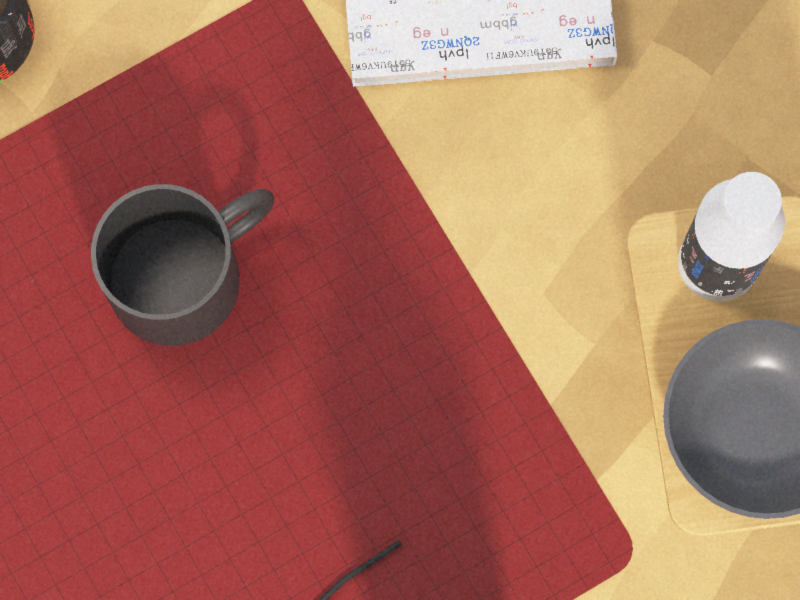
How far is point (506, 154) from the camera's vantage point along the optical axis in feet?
4.81

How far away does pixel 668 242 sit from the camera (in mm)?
1327

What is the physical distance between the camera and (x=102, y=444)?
1425mm

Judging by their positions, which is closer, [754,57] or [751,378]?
[751,378]

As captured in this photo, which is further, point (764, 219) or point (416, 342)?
point (416, 342)

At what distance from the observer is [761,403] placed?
130.1 centimetres

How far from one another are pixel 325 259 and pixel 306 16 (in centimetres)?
16.3

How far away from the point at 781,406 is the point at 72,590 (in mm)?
444

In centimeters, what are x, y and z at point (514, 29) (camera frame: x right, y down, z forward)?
(7.3, -17.3, 146.7)

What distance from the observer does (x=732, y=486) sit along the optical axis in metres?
1.28

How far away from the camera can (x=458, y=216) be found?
4.783 ft

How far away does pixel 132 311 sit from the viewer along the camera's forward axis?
53.78 inches

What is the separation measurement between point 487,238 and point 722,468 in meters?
0.24

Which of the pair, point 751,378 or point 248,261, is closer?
point 751,378

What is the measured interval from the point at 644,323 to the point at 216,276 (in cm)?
28.7

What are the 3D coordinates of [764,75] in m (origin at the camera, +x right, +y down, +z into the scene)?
(0.234, -0.144, 1.478)

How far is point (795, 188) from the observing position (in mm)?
1461

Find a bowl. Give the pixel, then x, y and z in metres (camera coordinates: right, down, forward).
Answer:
[740,418], at (0.192, 0.067, 1.299)
